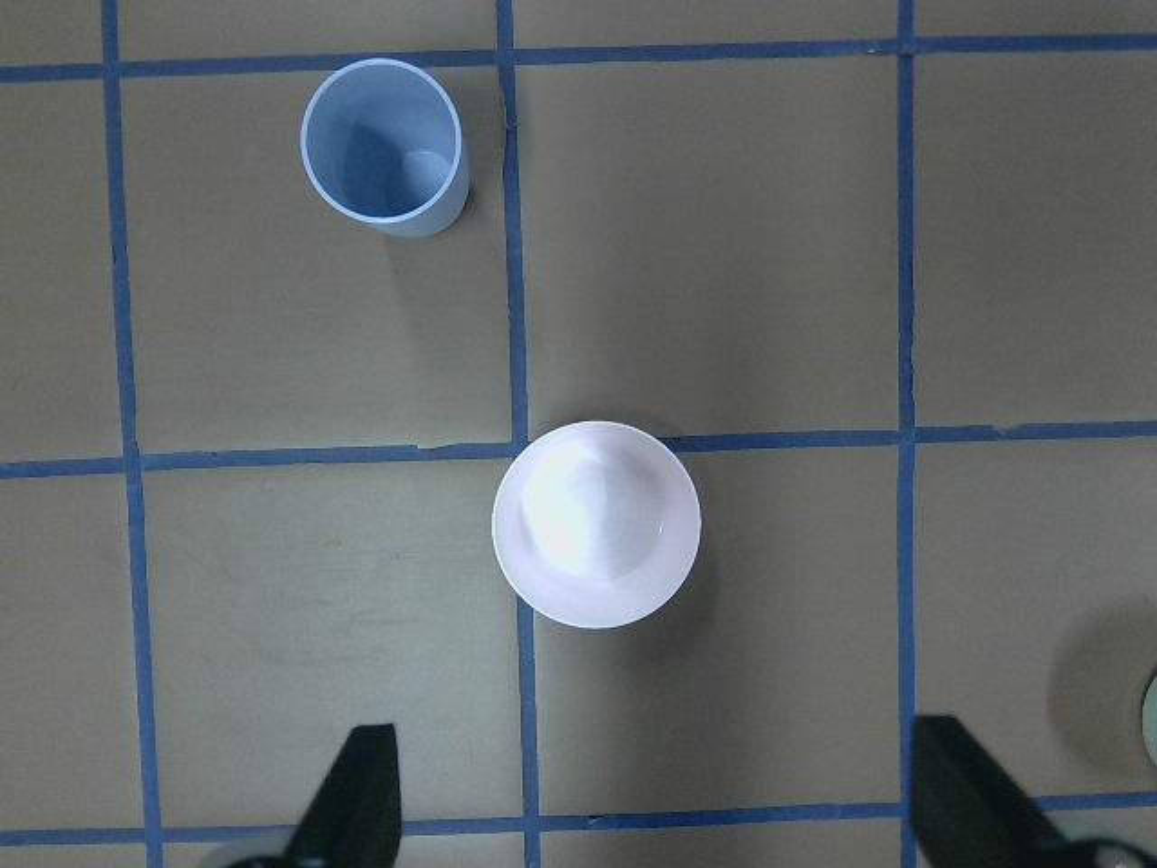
[request] I'm wondering whether the pink bowl is less wide than 9 centimetres.
[reply] no
[request] I want to know how far the pink bowl is from the camera. No need to be exact. Say it as you would aloud.
[reply] fifty-two centimetres
